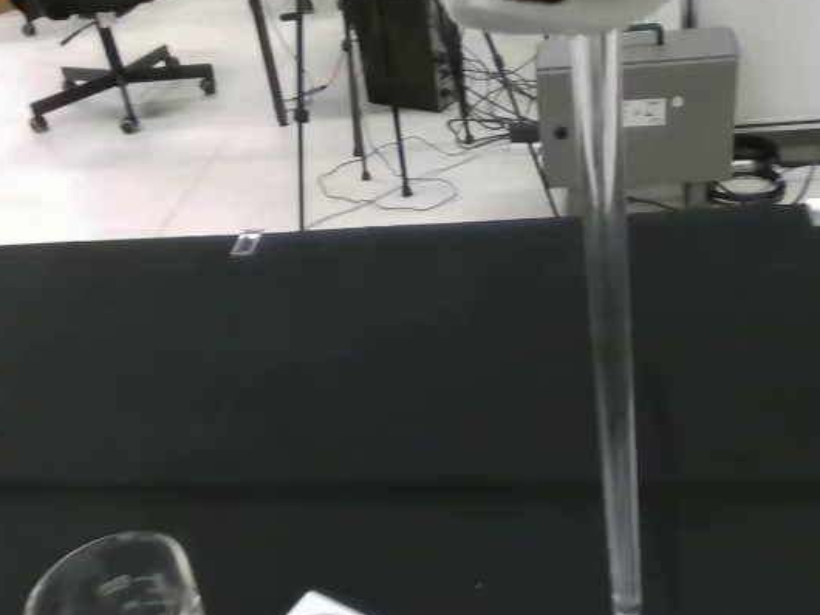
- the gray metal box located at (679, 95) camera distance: 213.7 centimetres
